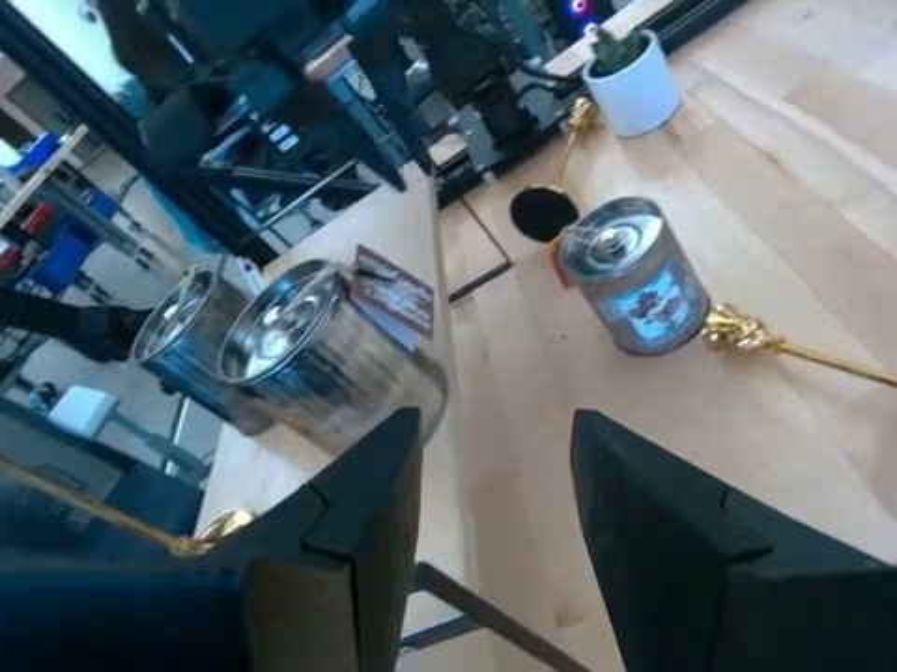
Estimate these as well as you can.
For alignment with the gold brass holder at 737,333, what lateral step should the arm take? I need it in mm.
right: 174
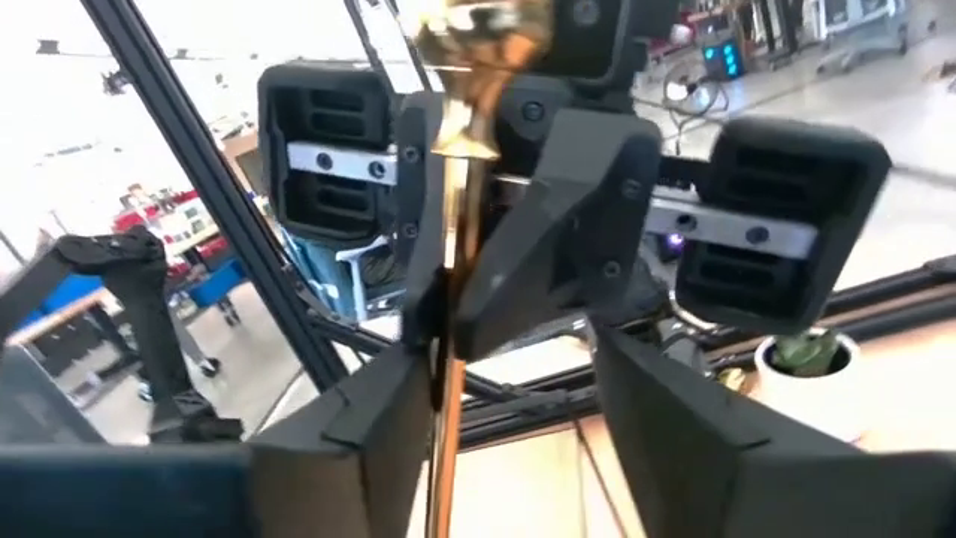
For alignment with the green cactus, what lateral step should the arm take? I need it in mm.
right: 276
